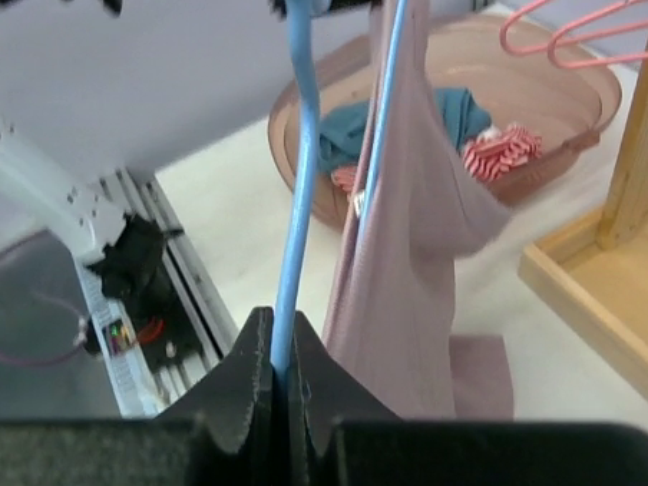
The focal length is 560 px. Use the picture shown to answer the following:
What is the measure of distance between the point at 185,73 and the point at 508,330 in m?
0.611

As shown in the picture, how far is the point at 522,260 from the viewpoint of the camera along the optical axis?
64.2cm

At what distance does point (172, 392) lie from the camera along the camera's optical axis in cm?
64.6

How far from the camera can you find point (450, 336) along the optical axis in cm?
63.1

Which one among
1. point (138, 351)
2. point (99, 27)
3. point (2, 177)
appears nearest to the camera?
point (2, 177)

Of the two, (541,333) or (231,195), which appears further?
(231,195)

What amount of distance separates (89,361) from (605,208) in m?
0.636

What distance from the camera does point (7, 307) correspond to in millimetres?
777

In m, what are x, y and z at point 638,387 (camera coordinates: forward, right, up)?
(0.560, 0.305, -0.141)

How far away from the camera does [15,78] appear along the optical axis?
2.466 feet

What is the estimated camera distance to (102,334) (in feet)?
2.346

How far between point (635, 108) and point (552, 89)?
0.982 feet

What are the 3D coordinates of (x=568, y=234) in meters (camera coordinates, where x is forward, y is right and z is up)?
(0.639, 0.270, 0.009)

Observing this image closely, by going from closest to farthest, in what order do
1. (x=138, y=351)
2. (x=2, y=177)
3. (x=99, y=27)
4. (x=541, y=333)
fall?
(x=2, y=177) → (x=541, y=333) → (x=138, y=351) → (x=99, y=27)

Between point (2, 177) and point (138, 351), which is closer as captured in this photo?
point (2, 177)

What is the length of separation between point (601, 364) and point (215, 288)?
0.456 metres

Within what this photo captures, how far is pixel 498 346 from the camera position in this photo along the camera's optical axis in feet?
2.019

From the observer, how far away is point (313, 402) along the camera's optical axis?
84 mm

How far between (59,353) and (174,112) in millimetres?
425

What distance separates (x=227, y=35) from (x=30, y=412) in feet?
2.008

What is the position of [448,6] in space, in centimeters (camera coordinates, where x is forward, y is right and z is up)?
(106.1, 23.0, 44.0)

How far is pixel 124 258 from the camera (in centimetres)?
61.2

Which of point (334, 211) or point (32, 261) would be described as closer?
point (334, 211)
